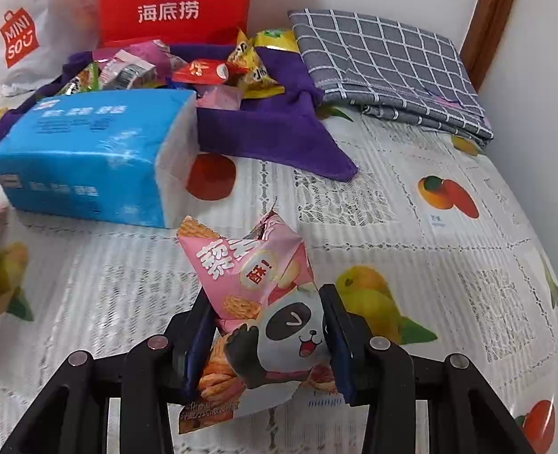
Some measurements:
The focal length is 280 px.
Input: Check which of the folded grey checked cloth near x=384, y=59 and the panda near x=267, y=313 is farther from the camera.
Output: the folded grey checked cloth
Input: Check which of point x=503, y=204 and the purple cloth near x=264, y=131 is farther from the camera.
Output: point x=503, y=204
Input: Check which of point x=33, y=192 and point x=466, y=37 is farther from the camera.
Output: point x=466, y=37
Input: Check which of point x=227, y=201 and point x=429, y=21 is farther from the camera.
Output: point x=429, y=21
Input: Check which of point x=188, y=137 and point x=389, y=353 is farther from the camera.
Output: point x=188, y=137
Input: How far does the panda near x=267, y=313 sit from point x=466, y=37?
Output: 0.667 meters
